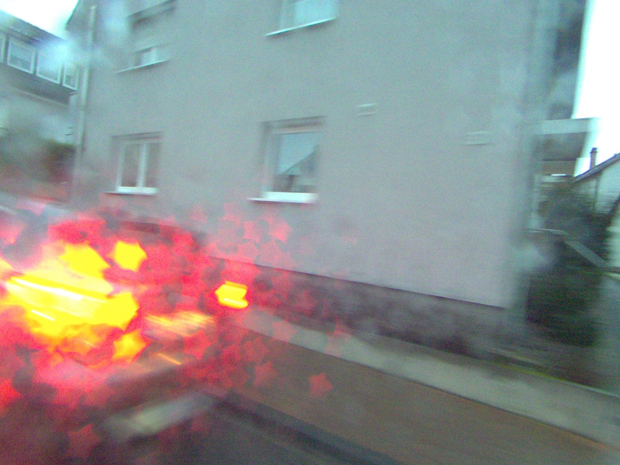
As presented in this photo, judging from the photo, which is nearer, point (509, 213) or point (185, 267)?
point (185, 267)

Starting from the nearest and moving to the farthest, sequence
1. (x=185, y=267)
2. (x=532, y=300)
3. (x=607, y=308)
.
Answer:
1. (x=185, y=267)
2. (x=532, y=300)
3. (x=607, y=308)

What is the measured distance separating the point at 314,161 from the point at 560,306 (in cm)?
448

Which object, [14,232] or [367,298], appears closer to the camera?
[14,232]

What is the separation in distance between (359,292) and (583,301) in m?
3.87

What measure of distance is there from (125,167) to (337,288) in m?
6.72

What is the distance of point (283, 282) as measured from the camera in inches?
210

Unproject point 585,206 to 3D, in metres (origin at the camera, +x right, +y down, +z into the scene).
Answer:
(6.11, -0.54, 8.77)

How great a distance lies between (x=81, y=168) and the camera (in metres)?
9.57

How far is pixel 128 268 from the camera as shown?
284 centimetres

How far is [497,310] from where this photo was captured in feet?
14.8

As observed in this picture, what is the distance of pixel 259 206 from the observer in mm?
6487

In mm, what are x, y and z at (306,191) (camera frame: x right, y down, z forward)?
(-67, -648, 6268)

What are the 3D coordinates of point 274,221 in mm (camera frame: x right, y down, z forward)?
(-594, -173, 6303)

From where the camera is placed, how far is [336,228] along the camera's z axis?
5.69m

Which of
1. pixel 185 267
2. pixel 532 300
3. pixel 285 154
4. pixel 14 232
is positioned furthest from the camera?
pixel 285 154

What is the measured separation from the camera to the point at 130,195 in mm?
8485

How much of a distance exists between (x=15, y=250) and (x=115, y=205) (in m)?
7.31

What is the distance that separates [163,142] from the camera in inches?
313

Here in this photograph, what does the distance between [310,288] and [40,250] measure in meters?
3.41

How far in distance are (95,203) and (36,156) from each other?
1696mm

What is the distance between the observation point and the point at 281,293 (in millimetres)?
5183

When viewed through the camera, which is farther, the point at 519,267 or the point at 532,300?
the point at 532,300
